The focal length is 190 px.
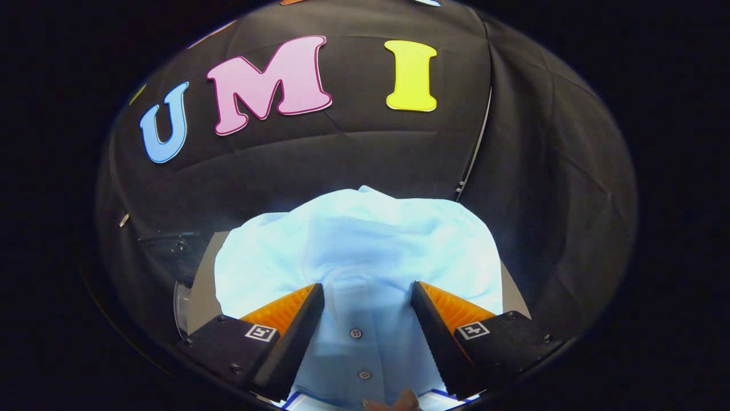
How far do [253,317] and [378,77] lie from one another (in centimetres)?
58.6

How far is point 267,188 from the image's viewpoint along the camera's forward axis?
1.760 ft

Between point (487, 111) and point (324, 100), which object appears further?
point (487, 111)

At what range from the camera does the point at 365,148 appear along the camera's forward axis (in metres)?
0.530

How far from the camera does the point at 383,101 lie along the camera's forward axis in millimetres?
435

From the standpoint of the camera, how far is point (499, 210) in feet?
1.956

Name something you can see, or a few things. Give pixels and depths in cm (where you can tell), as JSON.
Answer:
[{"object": "pale seam strip", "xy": [479, 140], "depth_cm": 56.6}, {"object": "light blue buttoned shirt", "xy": [365, 246]}]

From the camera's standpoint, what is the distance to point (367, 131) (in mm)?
493

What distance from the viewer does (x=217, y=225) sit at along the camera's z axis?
1.844 ft

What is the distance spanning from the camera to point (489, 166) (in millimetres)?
576

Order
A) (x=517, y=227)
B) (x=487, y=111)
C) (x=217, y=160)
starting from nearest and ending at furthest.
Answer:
(x=217, y=160)
(x=487, y=111)
(x=517, y=227)

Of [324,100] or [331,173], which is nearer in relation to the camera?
[324,100]

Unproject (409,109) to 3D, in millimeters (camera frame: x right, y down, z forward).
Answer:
(113, -347, 462)

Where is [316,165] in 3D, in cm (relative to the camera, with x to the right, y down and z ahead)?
(-16.5, -16.5, 53.4)

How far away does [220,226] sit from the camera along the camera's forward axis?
0.573 meters

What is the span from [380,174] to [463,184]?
39.0 centimetres

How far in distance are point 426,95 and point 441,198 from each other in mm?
486

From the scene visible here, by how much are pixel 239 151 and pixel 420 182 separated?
62.8 cm
